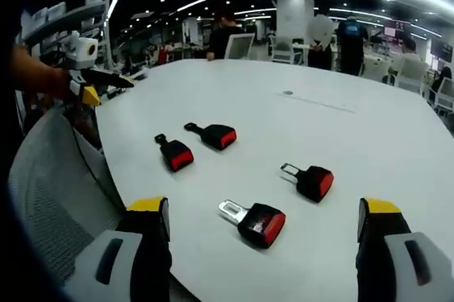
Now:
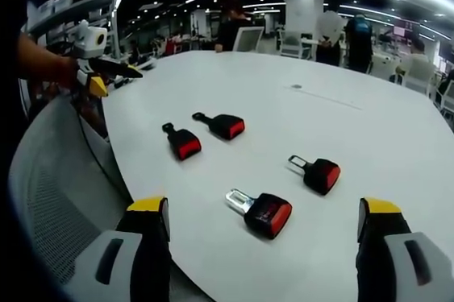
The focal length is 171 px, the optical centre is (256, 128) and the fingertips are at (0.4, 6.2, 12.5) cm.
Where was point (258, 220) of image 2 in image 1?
[251, 230]
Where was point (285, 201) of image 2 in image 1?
[278, 211]
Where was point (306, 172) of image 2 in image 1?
[298, 180]
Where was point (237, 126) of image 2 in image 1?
[228, 136]
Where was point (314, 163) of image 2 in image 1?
[307, 170]
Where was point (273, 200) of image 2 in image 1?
[266, 210]
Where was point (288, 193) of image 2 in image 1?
[281, 202]
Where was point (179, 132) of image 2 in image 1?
[171, 143]
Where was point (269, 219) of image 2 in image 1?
[263, 229]
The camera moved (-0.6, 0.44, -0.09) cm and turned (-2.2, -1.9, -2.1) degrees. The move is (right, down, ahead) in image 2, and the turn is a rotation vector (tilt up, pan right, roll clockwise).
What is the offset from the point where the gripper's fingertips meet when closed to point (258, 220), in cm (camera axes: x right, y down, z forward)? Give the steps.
Same point in image 1: (251, 230)
Lens distortion: too large to triangulate
Depth ≈ 17.9 cm
Right of the camera ≈ 0.2 cm
Down from the camera ≈ 10.7 cm
Offset = (right, down, depth) - fingertips = (0.2, 10.7, 17.9) - (0.4, 6.2, 12.5) = (-0.2, 4.5, 5.4) cm
If I closed now, would that point be between the fingertips? no
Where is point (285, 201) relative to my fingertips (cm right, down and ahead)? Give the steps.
Same point in image 1: (278, 211)
Lens distortion: small
Corrected for the turn = (278, 211) rotated by (2.2, 1.9, 2.1) degrees = (280, 204)
Shift in x = 280 - 285 = -5 px, too small to triangulate
Depth ≈ 19.9 cm
Right of the camera ≈ 3.5 cm
Down from the camera ≈ 9.2 cm
Offset = (right, down, depth) - fingertips = (3.5, 9.2, 19.9) - (0.4, 6.2, 12.5) = (3.1, 3.0, 7.4) cm
If I closed now, would that point be between the fingertips? no
